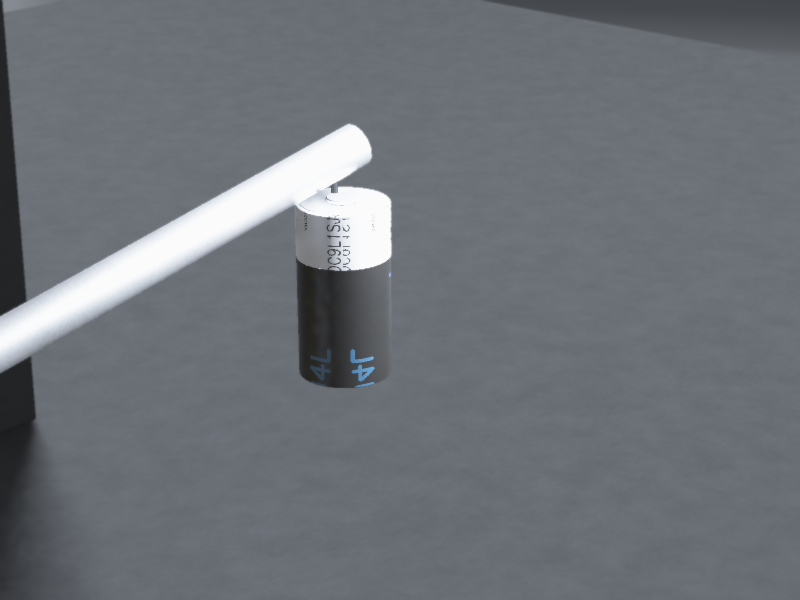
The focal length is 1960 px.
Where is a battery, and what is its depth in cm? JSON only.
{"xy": [344, 287], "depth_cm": 52.8}
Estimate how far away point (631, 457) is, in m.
3.049
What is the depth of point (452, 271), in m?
3.852
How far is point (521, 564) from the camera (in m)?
2.728
